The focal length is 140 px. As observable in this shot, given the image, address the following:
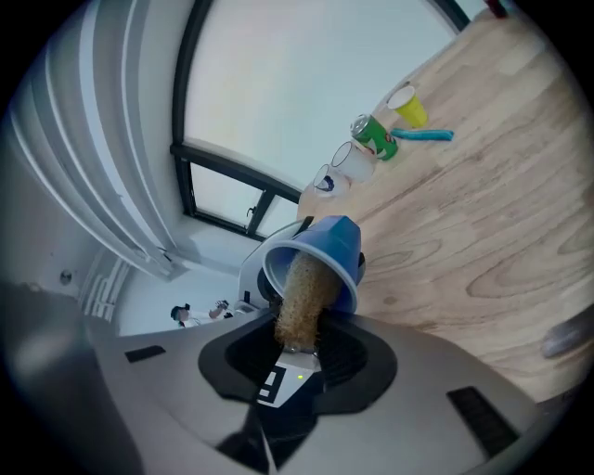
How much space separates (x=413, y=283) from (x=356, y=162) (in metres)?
0.285

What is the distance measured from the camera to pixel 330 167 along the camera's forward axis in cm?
36.3

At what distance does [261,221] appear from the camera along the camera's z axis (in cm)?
156.5

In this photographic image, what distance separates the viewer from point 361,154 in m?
0.296

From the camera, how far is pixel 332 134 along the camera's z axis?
0.748m

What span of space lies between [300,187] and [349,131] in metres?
0.585

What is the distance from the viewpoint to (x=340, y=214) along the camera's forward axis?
40.5 centimetres

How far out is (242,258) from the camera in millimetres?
1823

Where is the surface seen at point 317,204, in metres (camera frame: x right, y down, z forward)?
(0.079, -0.144, 0.567)

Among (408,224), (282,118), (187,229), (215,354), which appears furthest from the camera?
(187,229)

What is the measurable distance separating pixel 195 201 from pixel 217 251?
0.716 metres

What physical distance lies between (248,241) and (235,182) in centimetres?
85.5

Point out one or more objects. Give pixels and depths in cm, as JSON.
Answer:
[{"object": "scrubber", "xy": [303, 297], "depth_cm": 9.1}]

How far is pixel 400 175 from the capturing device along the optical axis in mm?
245

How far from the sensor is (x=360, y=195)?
1.142 feet

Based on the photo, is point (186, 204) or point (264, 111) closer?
point (264, 111)

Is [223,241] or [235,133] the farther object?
[223,241]

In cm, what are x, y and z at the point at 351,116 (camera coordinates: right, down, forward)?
(30.7, -71.8, 63.6)
